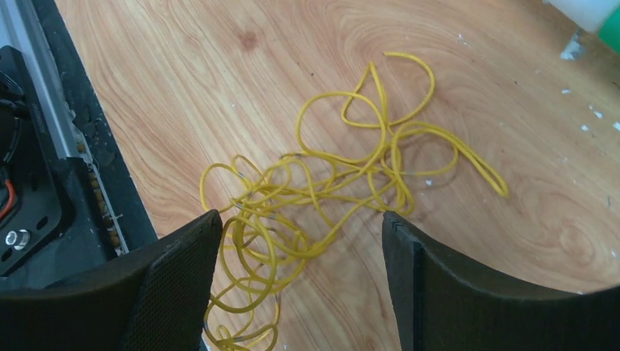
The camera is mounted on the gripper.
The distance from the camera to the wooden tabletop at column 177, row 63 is 24.1 centimeters.
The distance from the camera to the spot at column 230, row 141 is 20.7 centimeters.
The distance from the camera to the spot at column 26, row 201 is 24.7 centimeters.
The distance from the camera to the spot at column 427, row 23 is 18.1 centimeters.
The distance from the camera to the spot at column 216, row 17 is 23.8 centimeters.
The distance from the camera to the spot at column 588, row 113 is 14.3 centimeters.
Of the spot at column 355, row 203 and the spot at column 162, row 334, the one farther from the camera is the spot at column 355, row 203.
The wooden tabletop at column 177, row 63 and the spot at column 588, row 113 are 23.5 centimeters apart.
